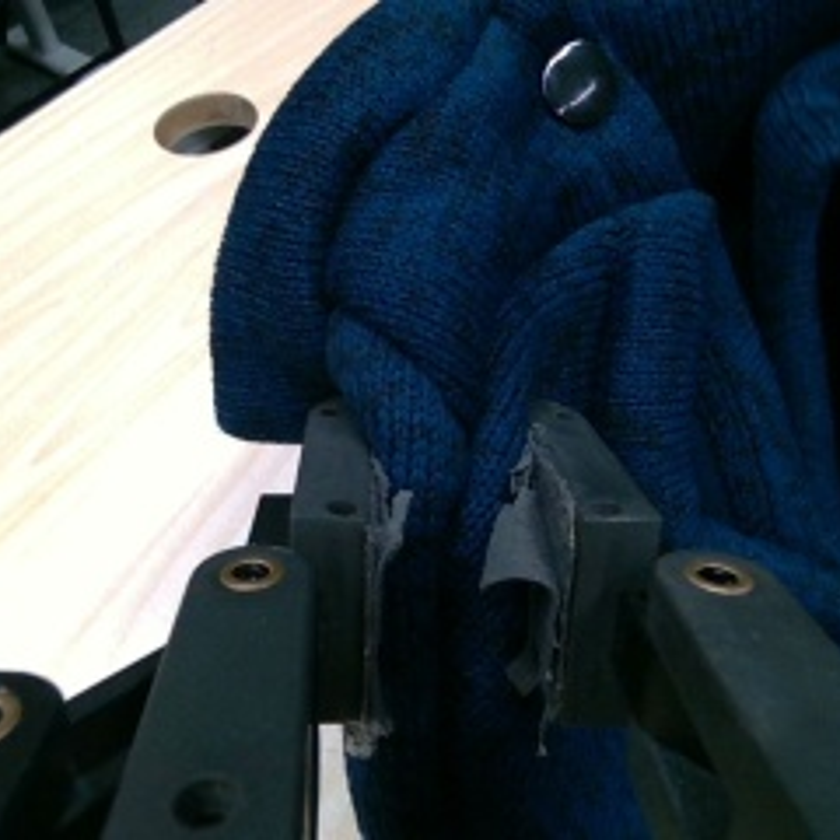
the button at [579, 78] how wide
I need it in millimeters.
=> Looks like 12 mm.
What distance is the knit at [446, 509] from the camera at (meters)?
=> Approximately 0.088 m.
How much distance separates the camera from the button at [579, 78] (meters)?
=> Around 0.121 m.
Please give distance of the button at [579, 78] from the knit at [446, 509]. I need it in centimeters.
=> They're about 7.6 cm apart.
